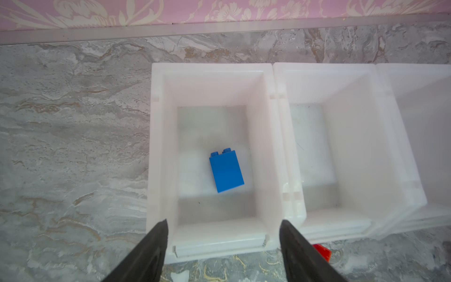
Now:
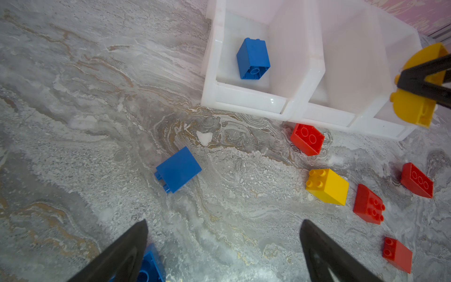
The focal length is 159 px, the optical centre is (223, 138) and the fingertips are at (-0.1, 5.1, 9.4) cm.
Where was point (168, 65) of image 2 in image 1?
[134, 201]
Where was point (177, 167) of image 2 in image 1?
out of view
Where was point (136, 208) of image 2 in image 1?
out of view
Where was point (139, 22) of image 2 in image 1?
[101, 160]
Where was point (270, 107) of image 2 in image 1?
[247, 246]
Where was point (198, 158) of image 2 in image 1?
out of view
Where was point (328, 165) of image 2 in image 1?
[345, 272]
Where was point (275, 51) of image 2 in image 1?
[255, 150]
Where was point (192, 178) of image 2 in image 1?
out of view
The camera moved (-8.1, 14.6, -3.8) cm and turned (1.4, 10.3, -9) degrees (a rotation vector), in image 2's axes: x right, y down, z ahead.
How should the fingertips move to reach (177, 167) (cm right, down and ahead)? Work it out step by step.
Match in image 1: out of view, so can't triangulate
Depth by eye: about 17.3 cm
Right of the camera: about -5.1 cm
Down from the camera: about 3.0 cm
Offset = (right, down, depth) - fingertips = (-5.1, 3.0, 17.3) - (-0.1, 5.1, 9.4) = (-5.0, -2.1, 7.9) cm
Between the fingers? no
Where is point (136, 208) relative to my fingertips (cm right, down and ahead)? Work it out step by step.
Match in image 1: out of view, so can't triangulate
Depth by eye: about 16.7 cm
Right of the camera: about -9.2 cm
Down from the camera: about 6.9 cm
Offset = (right, down, depth) - fingertips = (-9.2, 6.9, 16.7) - (-0.1, 5.1, 9.4) = (-9.1, 1.8, 7.3) cm
Between the fingers? no
